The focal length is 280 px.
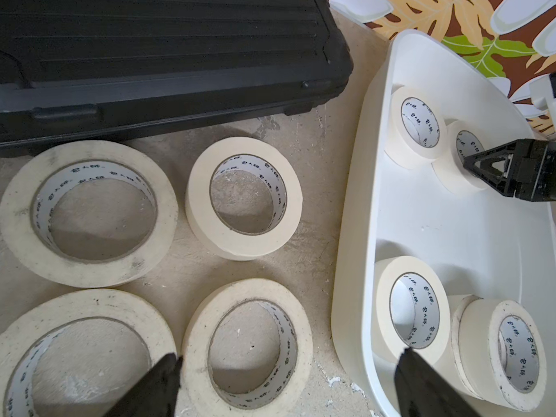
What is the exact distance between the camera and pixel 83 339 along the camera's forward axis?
9.00 inches

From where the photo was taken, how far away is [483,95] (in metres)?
0.43

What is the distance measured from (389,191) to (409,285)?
127 millimetres

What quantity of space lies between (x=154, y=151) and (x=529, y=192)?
41.7 cm

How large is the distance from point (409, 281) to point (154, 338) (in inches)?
11.74

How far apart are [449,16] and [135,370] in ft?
2.21

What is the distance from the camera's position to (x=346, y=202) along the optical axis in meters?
0.34

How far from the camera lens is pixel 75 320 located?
20.2cm

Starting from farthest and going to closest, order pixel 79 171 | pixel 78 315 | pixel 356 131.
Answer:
1. pixel 356 131
2. pixel 79 171
3. pixel 78 315

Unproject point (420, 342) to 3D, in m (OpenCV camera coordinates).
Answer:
(0.170, 0.149, 0.315)

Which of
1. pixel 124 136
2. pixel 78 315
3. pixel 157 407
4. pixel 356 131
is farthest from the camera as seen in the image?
pixel 356 131

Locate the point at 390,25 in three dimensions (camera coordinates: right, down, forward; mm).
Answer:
(215, -326, 515)

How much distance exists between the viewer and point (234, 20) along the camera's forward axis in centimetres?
27.3

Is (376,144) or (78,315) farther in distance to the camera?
(376,144)

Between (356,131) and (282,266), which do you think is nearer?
(282,266)

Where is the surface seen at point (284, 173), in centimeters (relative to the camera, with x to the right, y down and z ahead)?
(0.8, -3.5, 29.7)

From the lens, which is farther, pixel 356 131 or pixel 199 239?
pixel 356 131

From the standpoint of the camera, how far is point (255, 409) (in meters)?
0.23

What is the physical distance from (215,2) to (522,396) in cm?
51.0

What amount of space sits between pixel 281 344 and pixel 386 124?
244mm

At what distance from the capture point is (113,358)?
23.2 centimetres

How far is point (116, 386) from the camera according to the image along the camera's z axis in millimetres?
228

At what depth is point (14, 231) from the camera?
201mm
